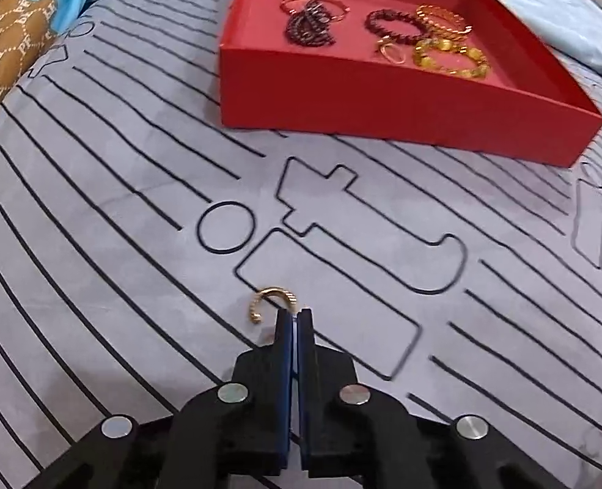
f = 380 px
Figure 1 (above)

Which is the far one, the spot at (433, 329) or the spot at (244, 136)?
The spot at (244, 136) is the farther one.

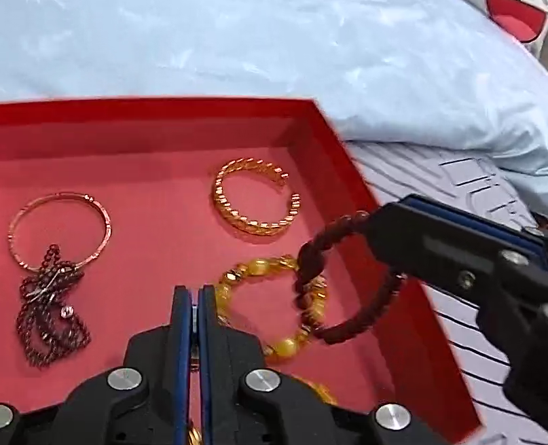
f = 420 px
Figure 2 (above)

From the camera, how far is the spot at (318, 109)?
It's 28.3 cm away.

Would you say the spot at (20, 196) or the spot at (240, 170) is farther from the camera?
The more distant is the spot at (240, 170).

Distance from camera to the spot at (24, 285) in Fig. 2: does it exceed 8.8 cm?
Yes

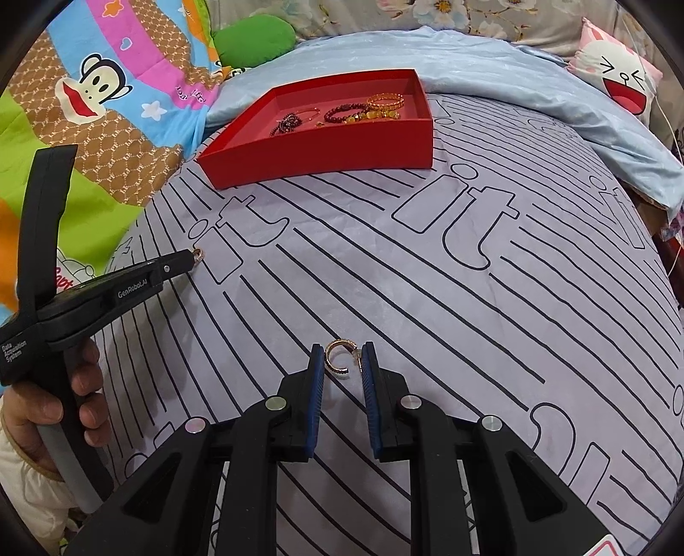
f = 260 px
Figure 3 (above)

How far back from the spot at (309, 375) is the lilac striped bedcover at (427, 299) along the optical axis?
5.7 cm more distance.

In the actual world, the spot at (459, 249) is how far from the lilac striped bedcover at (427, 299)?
I'd say 4.4 cm.

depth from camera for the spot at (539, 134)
23.0 cm.

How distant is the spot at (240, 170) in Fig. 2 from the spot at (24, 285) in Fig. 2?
Roughly 16.2 cm.

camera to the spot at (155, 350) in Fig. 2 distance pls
Approximately 9.2 cm.

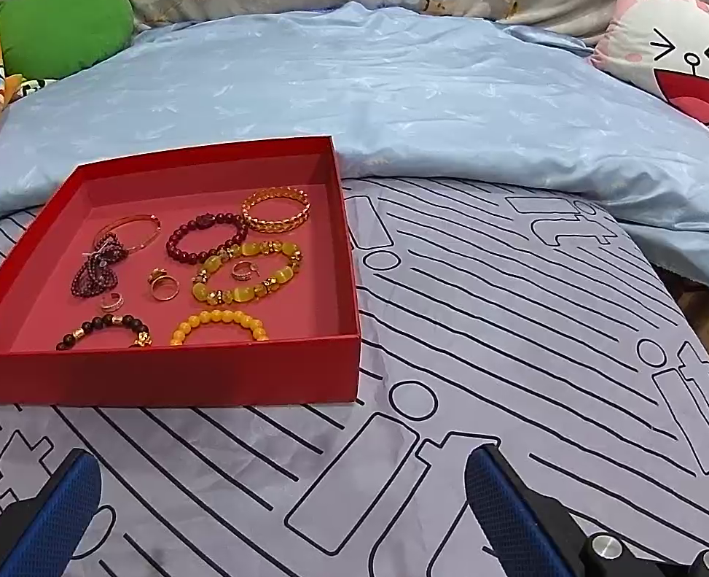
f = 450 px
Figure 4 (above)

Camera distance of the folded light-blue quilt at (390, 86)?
54.0 cm from the camera.

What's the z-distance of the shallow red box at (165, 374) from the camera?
It's about 19.9 cm away.

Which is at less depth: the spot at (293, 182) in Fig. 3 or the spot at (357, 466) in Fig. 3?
The nearer one is the spot at (357, 466) in Fig. 3.

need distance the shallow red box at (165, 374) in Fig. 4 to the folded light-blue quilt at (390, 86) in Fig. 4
roughly 47.6 cm

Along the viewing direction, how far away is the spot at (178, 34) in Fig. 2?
It's roughly 31.5 cm from the lens.

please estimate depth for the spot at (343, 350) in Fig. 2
I'd say 23.3 cm.

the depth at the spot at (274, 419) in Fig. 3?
Estimated at 7.0 cm.

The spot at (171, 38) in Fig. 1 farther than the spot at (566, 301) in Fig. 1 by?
Estimated 7.3 cm.

